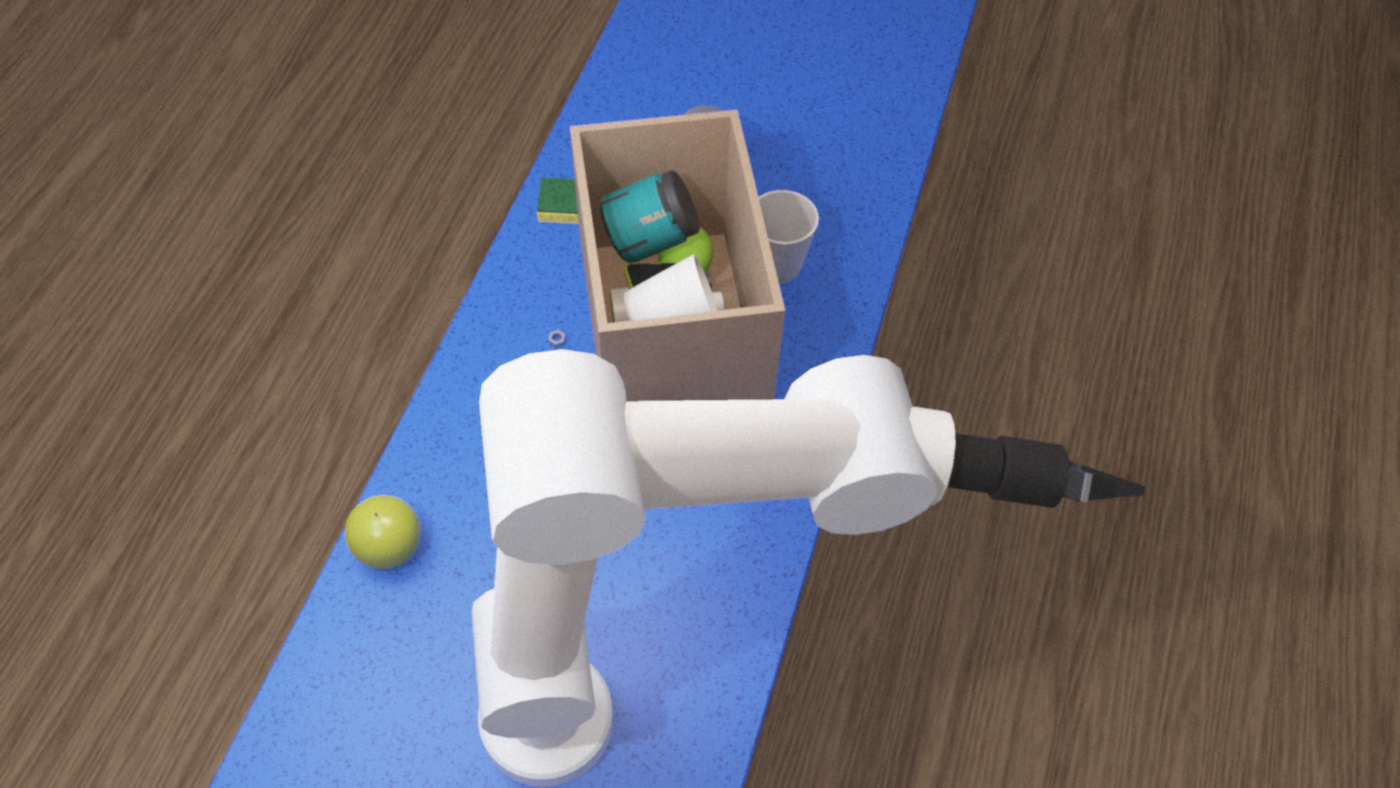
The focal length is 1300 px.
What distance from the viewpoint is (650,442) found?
3.011 ft

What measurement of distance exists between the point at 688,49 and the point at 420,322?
0.868m

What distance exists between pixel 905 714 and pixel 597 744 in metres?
0.910

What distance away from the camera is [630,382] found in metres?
1.459

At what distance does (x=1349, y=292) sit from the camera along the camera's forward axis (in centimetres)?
258.6

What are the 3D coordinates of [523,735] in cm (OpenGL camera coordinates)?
(-16.6, -32.0, -121.8)

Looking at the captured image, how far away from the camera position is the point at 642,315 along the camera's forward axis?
1.469 meters

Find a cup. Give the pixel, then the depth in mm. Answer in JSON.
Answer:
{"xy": [787, 226], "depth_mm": 1686}

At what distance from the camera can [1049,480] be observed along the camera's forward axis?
3.571 feet

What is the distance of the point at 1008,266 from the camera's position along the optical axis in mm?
2605

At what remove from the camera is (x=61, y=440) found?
2.347 metres

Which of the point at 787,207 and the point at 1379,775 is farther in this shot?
the point at 1379,775

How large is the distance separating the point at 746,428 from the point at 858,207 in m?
0.850

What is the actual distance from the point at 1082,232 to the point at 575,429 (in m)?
2.017

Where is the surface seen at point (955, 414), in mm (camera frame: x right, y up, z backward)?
(475, -38, -2413)

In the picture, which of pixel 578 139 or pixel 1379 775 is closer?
pixel 578 139

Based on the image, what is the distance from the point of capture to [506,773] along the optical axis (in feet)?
4.343

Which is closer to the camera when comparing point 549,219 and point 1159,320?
point 549,219
